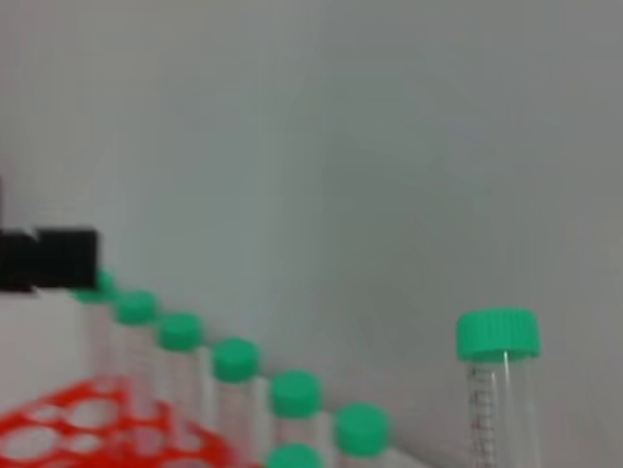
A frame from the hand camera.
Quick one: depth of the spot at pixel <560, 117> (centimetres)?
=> 37.1 cm
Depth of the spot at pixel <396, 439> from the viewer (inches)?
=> 19.9 in
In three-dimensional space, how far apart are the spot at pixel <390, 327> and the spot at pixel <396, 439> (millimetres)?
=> 81 mm
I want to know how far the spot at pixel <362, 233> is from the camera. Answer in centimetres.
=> 47.4 cm
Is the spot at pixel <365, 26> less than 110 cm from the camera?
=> yes
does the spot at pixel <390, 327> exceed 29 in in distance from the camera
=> no
